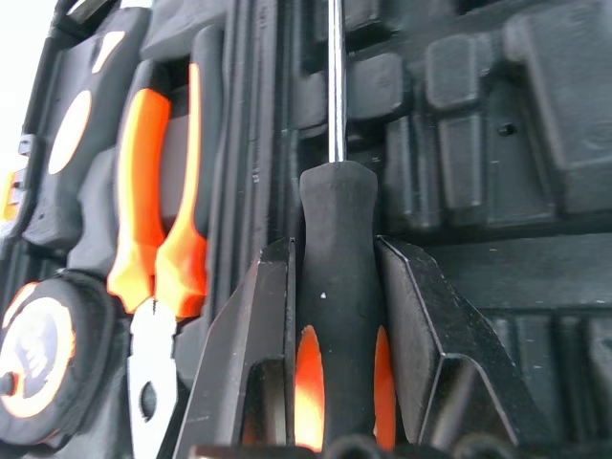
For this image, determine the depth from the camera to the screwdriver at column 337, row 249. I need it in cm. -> 8.8 cm
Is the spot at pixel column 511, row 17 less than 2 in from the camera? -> no
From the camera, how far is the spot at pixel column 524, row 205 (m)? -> 0.087 m
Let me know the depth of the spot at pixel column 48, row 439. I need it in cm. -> 12.9 cm
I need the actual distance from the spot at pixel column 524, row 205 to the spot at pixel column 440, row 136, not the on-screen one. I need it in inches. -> 1.0 in
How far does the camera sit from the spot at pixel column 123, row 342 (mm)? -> 130 mm
